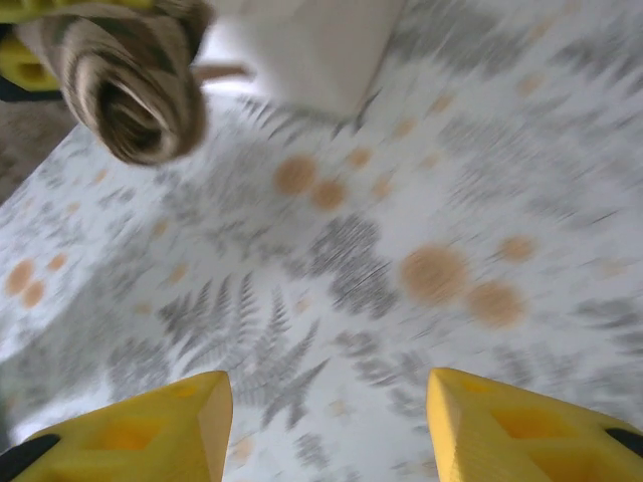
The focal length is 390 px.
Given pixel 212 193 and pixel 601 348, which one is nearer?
pixel 601 348

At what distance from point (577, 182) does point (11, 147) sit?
67.8cm

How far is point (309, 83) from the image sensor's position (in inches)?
12.25

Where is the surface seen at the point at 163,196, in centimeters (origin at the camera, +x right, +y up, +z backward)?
(-16.1, 4.4, -39.1)

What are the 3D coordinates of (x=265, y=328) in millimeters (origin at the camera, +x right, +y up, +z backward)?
(-43, -64, -285)

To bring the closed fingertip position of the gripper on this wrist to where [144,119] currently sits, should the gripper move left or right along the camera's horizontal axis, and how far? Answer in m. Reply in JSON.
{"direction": "left", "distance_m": 0.072}

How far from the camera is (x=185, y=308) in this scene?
1.051 ft

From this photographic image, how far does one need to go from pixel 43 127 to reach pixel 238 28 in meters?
0.44

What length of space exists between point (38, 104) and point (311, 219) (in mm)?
492

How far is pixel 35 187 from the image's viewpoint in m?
0.49

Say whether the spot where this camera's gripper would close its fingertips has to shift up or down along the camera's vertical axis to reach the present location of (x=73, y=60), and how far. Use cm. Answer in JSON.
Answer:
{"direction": "up", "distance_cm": 9.9}

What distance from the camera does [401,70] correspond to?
0.34m

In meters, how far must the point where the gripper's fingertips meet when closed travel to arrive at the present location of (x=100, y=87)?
0.13

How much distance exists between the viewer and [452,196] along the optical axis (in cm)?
27.5

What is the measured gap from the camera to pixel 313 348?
0.871ft

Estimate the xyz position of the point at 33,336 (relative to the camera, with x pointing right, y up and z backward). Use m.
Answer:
(-0.281, -0.093, -0.374)

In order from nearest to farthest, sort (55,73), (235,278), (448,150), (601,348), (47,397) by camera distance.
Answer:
(55,73), (601,348), (448,150), (235,278), (47,397)

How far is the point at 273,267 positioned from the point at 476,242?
0.488 ft

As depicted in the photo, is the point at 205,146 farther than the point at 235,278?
Yes

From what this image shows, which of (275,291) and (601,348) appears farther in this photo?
(275,291)

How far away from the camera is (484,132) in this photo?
0.942ft

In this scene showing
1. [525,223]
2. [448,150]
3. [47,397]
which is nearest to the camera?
[525,223]

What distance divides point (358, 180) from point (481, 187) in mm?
92

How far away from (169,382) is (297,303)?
0.384 ft

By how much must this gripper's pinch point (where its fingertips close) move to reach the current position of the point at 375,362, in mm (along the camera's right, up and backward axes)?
(31, -41, -154)

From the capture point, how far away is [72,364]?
34.1cm

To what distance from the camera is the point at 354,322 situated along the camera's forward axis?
0.26 meters
